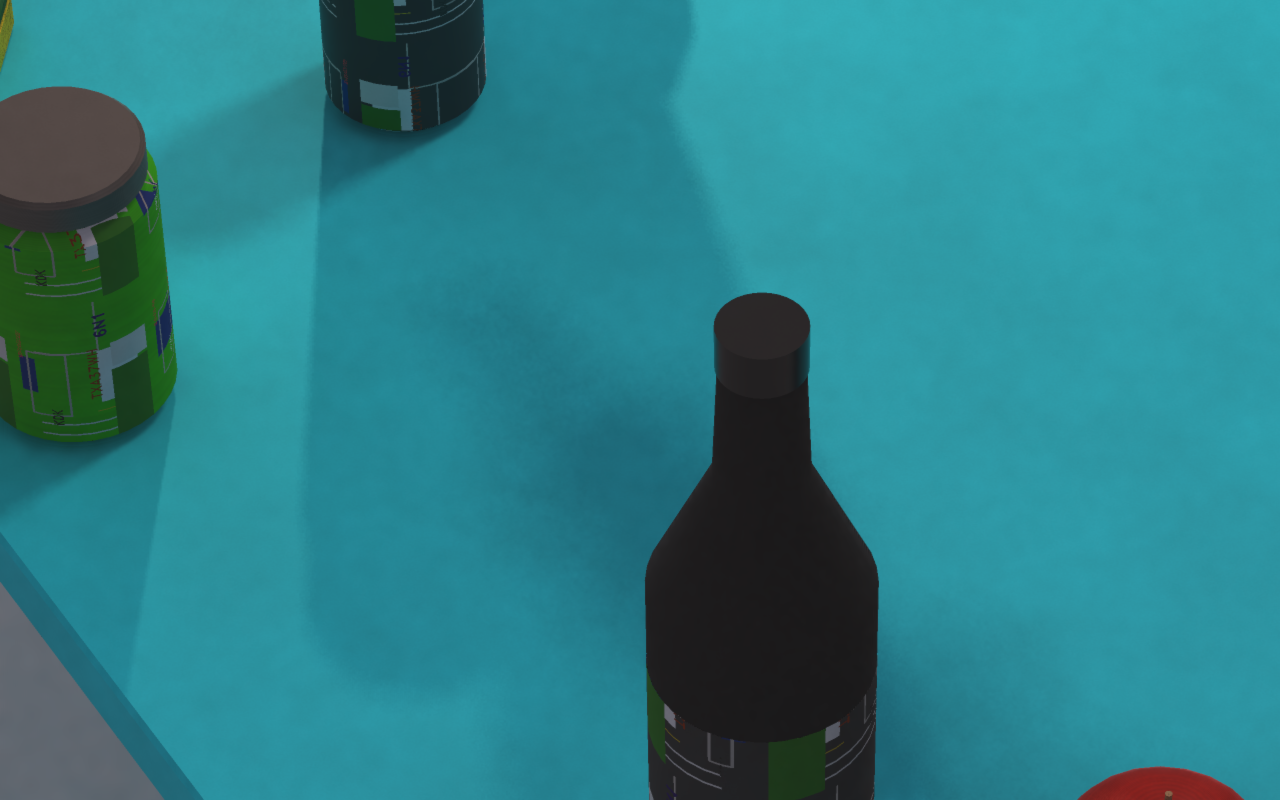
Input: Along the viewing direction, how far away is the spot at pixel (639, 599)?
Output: 2.03 m
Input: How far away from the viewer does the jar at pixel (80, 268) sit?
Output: 2.02 m
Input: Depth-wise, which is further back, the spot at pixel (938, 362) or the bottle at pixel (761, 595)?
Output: The spot at pixel (938, 362)
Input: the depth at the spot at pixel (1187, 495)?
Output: 2.06 m
